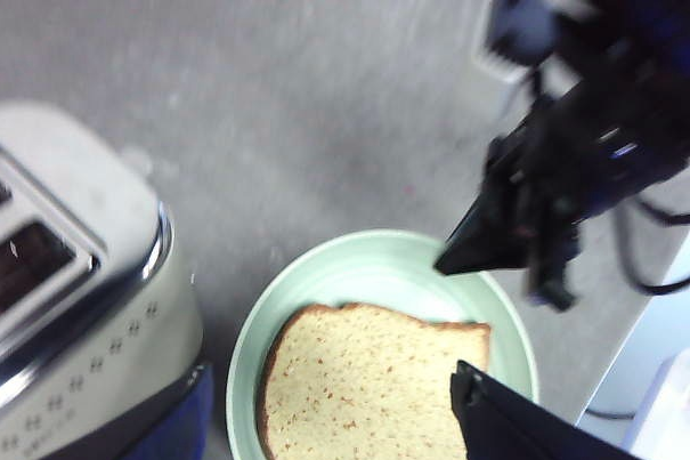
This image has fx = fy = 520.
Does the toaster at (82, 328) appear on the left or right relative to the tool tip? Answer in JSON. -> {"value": "left"}
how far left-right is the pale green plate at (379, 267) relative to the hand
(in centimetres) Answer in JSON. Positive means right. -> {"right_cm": 3.9}
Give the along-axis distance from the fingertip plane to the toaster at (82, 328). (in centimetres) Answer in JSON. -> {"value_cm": 11.8}
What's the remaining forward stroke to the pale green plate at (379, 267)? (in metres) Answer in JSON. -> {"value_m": 0.306}
